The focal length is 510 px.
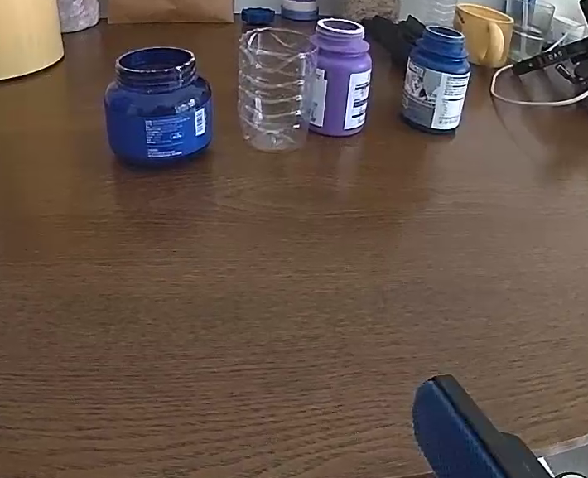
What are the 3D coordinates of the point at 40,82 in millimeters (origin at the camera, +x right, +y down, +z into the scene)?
(-296, -189, 535)

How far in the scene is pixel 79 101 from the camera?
19.44 inches

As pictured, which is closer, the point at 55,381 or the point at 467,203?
the point at 55,381

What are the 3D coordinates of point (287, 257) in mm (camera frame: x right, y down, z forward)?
(-4, 12, 331)

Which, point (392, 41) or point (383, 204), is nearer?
point (383, 204)

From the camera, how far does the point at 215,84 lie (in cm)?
54.9

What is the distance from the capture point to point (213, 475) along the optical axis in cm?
21.1

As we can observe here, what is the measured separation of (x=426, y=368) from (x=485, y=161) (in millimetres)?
266

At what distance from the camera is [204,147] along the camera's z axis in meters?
0.402

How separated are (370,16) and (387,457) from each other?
2.313 feet

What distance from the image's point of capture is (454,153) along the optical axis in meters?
0.470

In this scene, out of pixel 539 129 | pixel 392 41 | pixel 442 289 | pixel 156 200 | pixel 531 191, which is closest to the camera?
pixel 442 289

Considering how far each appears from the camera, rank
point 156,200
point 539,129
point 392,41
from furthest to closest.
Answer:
1. point 392,41
2. point 539,129
3. point 156,200

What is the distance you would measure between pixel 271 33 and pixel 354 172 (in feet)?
0.458

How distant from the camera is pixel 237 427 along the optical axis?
0.761 ft

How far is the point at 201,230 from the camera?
34.3 cm

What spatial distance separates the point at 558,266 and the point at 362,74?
0.230 m

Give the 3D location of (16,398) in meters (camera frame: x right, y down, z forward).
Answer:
(-0.138, 0.083, 0.224)

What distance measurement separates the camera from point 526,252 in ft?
1.185

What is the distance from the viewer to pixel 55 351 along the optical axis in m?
0.250

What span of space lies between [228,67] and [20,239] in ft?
1.186

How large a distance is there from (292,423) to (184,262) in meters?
0.130

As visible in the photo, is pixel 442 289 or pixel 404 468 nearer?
pixel 404 468
